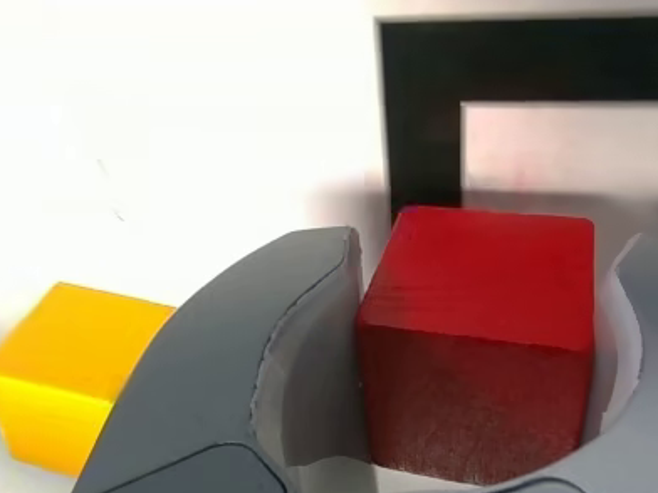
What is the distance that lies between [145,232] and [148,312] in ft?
0.09

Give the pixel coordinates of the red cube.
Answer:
[480,341]

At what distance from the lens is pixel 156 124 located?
0.543 ft

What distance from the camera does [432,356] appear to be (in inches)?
4.31

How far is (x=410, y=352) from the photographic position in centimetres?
11.0

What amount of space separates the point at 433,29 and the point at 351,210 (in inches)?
1.90

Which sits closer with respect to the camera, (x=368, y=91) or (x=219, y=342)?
(x=219, y=342)

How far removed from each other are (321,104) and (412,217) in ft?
0.12

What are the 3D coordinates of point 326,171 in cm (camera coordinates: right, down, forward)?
(0.0, -1.8, 16.1)

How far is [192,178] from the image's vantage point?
0.17 meters

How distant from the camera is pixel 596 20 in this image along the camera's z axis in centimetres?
12.7

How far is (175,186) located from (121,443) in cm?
10.6

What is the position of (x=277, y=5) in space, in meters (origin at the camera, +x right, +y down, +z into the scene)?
(-0.011, -0.050, 0.141)

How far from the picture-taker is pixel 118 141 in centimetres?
17.1

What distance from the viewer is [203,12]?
0.15 m

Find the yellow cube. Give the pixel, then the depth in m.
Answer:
(73, 371), 0.178 m

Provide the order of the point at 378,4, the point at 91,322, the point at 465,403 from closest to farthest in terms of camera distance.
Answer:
the point at 465,403 < the point at 378,4 < the point at 91,322

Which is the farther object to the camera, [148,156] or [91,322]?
[91,322]

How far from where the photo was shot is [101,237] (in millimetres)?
192
